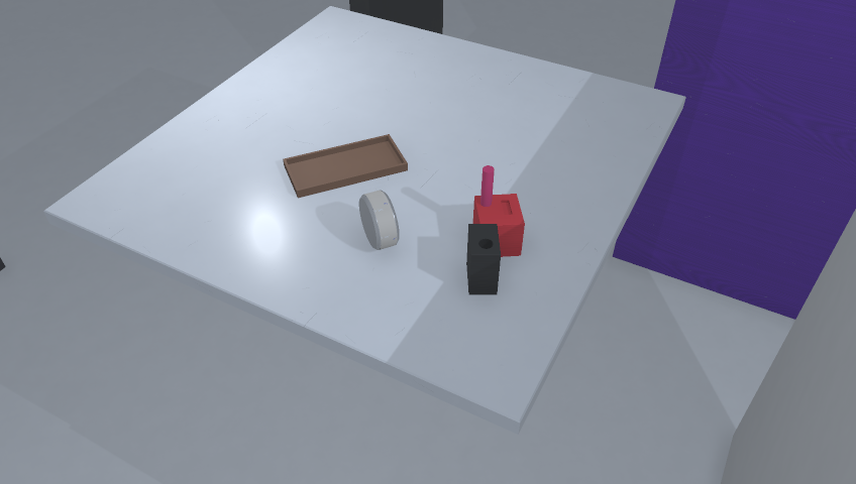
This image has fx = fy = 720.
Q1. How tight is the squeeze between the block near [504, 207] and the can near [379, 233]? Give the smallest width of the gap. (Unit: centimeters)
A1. 11.5 centimeters

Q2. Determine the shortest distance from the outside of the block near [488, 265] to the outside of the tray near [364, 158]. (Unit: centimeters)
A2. 23.9 centimeters

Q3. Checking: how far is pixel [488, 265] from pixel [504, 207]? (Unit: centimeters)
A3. 12.3 centimeters

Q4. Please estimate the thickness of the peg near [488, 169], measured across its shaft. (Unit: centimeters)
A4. 1.7 centimeters

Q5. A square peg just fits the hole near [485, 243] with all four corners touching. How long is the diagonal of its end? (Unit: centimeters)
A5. 2.0 centimeters

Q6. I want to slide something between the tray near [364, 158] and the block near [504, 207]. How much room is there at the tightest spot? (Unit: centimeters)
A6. 17.6 centimeters

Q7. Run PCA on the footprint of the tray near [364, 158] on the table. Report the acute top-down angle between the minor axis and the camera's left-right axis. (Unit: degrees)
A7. 68°

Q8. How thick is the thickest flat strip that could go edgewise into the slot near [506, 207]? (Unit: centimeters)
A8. 1.2 centimeters

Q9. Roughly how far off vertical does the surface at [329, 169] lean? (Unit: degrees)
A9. 90°

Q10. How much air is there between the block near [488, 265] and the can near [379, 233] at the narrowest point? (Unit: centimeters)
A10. 10.0 centimeters

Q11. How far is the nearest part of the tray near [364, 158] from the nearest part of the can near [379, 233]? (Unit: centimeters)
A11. 10.5 centimeters

